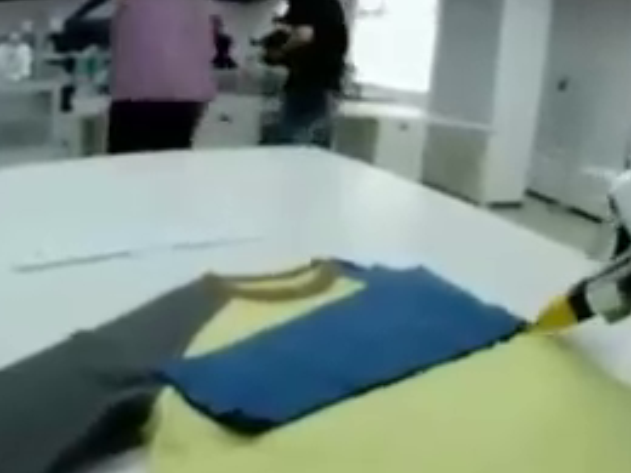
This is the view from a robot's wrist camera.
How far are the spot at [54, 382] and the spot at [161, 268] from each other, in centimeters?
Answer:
Looks like 21.1 centimeters.
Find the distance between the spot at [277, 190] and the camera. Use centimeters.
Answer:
The camera is 83.8 centimeters from the spot at [277, 190].
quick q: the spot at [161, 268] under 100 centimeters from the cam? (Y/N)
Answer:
Y
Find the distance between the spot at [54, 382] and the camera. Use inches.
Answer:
The depth is 11.7 inches.
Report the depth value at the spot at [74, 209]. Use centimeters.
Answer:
Maybe 66.1 centimeters.
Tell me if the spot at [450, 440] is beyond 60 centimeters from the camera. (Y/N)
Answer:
N
